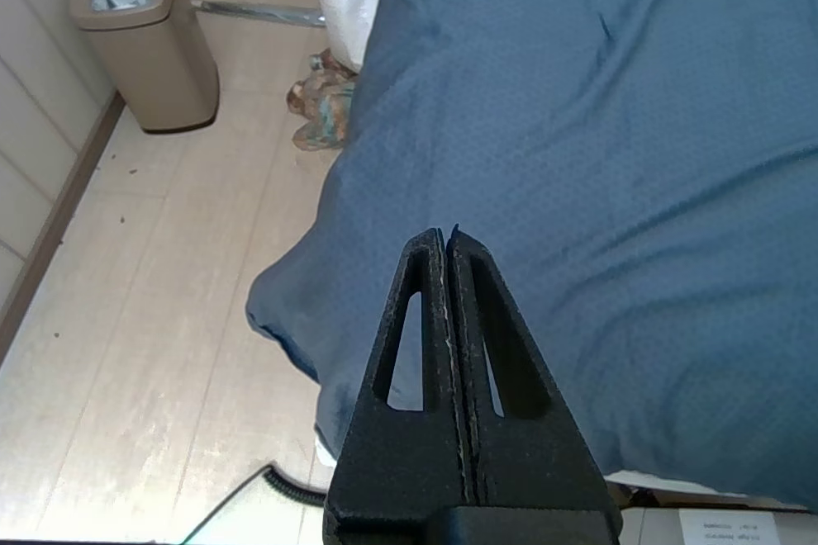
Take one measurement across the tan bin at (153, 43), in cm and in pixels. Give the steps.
Actual size ≈ 21.9 cm
Edges: (103, 63), (199, 26)
Size in pixels = √((199 - 103)² + (63 - 26)²) = 103 px
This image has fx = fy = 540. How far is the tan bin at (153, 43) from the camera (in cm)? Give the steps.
Depth = focal length · actual size / size in pixels = 540 · 21.9 / 103 = 114.8 cm
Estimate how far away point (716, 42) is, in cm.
44.7
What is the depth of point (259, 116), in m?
1.370
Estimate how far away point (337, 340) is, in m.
0.432
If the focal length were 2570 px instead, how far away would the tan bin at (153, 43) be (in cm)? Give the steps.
Depth = focal length · actual size / size in pixels = 2570 · 21.9 / 103 = 546.4 cm
